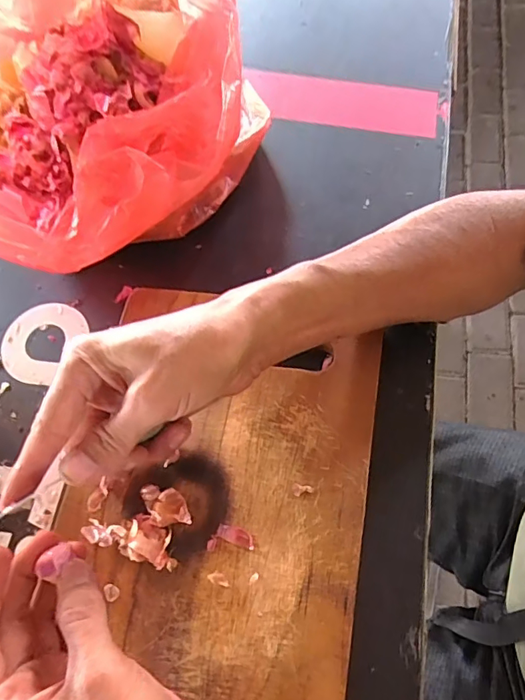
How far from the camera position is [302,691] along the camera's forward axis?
0.796ft

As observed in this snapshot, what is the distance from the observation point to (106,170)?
0.369m

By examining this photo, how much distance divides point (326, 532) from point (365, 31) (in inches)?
19.92

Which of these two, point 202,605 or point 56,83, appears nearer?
point 202,605

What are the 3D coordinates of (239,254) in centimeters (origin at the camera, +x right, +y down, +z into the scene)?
(-1.4, -7.3, 43.0)

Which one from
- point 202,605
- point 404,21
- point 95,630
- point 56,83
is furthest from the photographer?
point 404,21

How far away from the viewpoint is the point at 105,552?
30.1 centimetres

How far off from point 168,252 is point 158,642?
0.985ft

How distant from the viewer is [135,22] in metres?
0.419

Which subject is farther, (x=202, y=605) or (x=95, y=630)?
(x=202, y=605)

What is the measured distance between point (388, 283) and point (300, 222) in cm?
15.0

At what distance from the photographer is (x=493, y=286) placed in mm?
335

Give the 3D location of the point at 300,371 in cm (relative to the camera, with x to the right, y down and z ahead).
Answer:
(3.1, 2.1, 34.5)

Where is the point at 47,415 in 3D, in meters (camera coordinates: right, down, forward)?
(-0.101, 0.036, 0.243)

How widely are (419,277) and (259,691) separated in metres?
0.268

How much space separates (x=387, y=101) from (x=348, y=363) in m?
0.294

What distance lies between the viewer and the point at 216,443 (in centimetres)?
32.8

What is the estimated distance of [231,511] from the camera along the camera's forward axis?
302 mm

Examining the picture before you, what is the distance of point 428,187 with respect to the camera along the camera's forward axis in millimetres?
436

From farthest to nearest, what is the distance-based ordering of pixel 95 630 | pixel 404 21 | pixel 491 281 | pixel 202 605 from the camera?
pixel 404 21 → pixel 491 281 → pixel 202 605 → pixel 95 630

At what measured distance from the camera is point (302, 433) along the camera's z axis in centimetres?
32.2
